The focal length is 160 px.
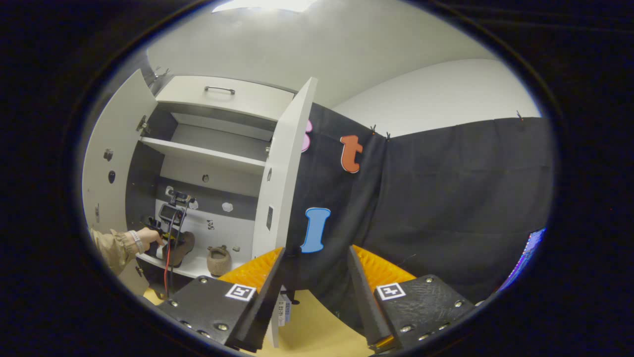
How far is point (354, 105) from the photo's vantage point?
2.30 meters

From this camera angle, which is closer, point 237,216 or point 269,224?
point 269,224

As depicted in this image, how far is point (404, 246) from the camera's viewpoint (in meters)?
0.76

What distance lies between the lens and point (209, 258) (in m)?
0.37

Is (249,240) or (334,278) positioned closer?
(249,240)

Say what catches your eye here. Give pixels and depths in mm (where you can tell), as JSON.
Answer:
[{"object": "metal handle", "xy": [220, 89], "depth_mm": 379}, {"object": "yellowish floor", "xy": [317, 327]}, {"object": "shoe cabinet", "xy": [218, 163]}]

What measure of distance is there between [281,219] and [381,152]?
1117 mm

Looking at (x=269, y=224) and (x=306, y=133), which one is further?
(x=306, y=133)

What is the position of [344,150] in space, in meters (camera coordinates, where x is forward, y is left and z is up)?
(0.945, -0.163, 0.217)

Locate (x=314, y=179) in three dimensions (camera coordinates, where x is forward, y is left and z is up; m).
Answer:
(0.837, 0.018, 0.013)

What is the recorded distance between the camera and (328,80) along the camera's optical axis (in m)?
2.09

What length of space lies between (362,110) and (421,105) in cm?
94.4

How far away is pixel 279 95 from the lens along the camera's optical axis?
18.81 inches

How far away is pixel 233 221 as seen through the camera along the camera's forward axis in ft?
2.08

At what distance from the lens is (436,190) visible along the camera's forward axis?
0.74 m

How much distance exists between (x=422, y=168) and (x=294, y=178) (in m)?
0.96

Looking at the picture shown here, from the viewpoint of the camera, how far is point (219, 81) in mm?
374

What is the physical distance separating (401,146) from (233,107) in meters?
1.10
